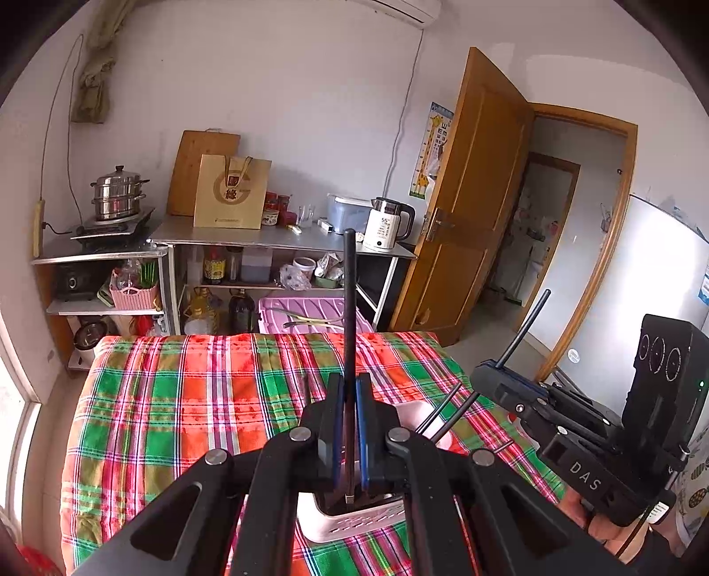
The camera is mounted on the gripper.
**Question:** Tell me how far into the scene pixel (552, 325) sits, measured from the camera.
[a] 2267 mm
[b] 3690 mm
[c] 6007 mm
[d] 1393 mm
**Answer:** a

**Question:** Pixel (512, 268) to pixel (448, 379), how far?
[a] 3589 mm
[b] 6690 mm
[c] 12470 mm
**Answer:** a

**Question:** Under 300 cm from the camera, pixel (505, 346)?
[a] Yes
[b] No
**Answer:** a

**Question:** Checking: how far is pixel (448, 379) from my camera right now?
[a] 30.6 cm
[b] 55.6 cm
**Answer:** b

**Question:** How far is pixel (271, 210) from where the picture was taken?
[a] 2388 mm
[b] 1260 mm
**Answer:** b

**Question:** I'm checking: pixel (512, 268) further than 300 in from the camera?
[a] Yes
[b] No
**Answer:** b

